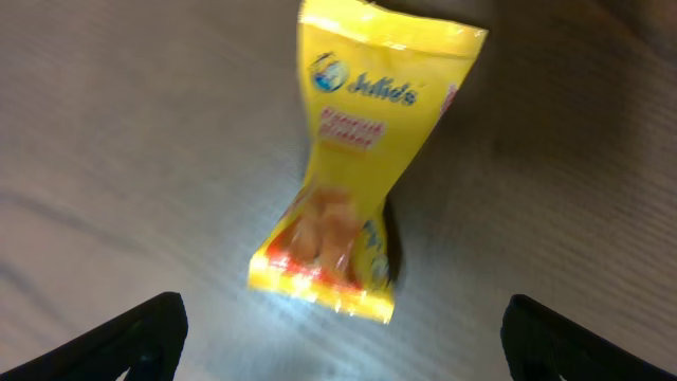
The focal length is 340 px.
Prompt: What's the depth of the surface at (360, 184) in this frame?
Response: Close to 0.121 meters.

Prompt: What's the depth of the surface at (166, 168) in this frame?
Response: Close to 0.169 meters.

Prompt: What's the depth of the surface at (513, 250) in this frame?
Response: Close to 0.150 meters.

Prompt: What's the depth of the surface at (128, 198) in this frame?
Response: Close to 0.175 meters.

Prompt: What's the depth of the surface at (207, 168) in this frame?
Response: Close to 0.166 meters.

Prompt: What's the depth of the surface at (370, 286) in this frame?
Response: Close to 0.134 meters.

